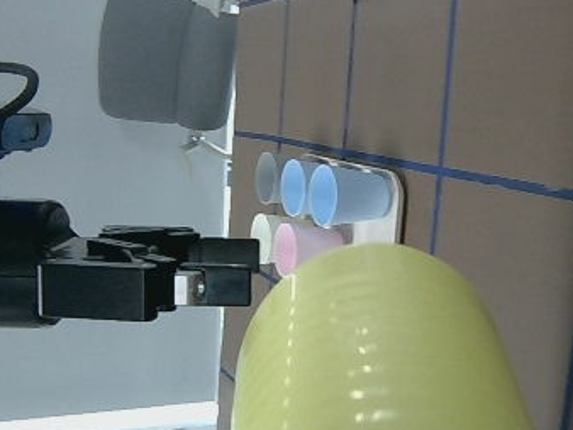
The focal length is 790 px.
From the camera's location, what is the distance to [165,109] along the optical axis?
2441 mm

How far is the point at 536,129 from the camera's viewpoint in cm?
74.4

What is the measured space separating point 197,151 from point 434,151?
1.674m

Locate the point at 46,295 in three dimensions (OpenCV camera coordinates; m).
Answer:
(-0.128, 0.043, 0.429)

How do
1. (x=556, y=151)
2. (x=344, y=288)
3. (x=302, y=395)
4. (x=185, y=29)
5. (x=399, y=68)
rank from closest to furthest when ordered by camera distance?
(x=302, y=395), (x=344, y=288), (x=556, y=151), (x=399, y=68), (x=185, y=29)

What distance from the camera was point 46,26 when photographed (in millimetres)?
2273

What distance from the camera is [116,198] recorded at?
2450 mm

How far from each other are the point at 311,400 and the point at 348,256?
2.11 inches

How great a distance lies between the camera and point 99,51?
2339mm

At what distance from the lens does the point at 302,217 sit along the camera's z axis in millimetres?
1159

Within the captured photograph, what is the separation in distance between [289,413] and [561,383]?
0.637m

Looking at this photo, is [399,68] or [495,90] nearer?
[495,90]

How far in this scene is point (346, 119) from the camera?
1.105 m

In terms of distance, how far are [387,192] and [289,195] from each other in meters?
0.149

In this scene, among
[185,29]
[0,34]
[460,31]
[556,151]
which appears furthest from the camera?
[185,29]

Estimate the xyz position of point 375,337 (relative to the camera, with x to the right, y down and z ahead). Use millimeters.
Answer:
(17, 23, 146)

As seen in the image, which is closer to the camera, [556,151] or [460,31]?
[556,151]

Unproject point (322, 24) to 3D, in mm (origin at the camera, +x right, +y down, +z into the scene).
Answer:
(54, -282, 1174)

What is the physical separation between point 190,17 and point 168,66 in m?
0.162

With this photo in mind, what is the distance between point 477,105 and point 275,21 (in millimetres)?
597

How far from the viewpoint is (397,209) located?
970 millimetres

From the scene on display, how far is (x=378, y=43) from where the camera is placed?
102.6 centimetres
